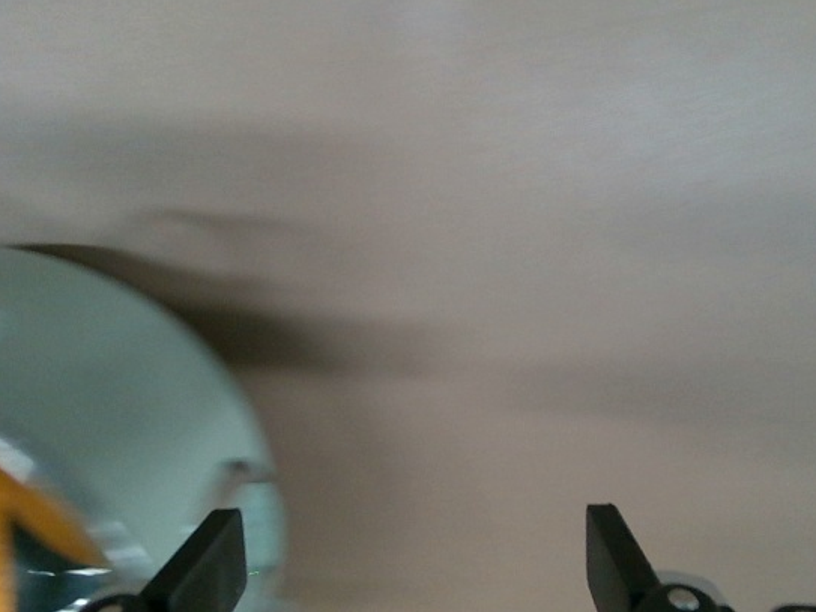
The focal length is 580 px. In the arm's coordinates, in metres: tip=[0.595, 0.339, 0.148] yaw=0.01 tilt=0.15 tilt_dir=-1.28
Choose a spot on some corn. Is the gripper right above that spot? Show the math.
Corn: pixel (0, 542)
Going straight down, the gripper lands at: (420, 342)
Gap right in the image ≈ -0.171 m
Gap up in the image ≈ -0.051 m
Image right, in the arm's axes = (cos(yaw), sin(yaw)) = (cos(0.01), sin(0.01)) = (1.000, 0.010)
Image up, in the arm's axes = (-sin(yaw), cos(yaw)) = (-0.010, 1.000)
Move = gap right × image right + gap up × image up = -0.171 × (1.000, 0.010) + (-0.051) × (-0.010, 1.000) = (-0.170, -0.053) m
New position = tip + move = (0.595, 0.339) + (-0.170, -0.053) = (0.425, 0.286) m
Length of the move = √((-0.170)² + (-0.053)²) = 0.178 m
Lined up (within 0.02 m)? 0.178 ≥ 0.02, so no
